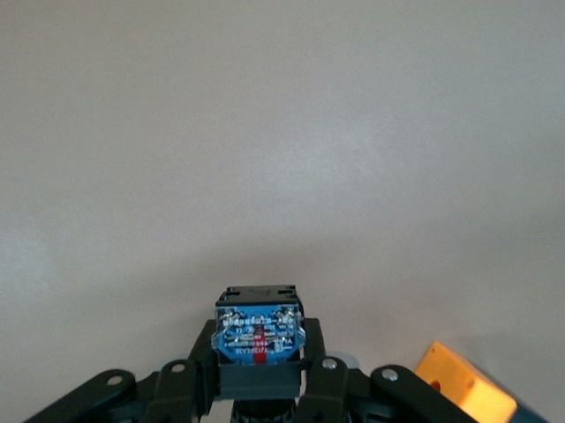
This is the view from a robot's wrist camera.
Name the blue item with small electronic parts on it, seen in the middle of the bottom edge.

A circuit board

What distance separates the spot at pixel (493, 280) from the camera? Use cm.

31.6

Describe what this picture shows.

Black gripper parts around a blue circuit board reach in from the bottom over a plain grey surface, with an orange-yellow object at the lower right.

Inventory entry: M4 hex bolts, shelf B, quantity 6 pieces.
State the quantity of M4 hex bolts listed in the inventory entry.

The entry lists 6 pieces.

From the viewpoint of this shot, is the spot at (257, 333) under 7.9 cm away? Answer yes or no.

no

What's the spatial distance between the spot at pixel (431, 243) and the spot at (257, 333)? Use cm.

23.3

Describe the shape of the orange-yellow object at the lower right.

It is blocky, with rounded corners.

